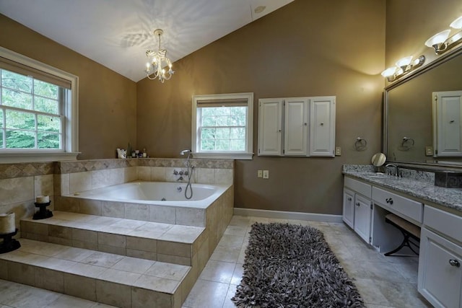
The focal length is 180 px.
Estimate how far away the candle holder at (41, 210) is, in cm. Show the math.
Opposite edges: (32, 215), (53, 215)
Actual span ≈ 21.0 cm
Span in pixels = 53 - 32 = 21 px
Depth = focal length × actual span / span in pixels = 180 × 21.0 / 21 = 180.0 cm
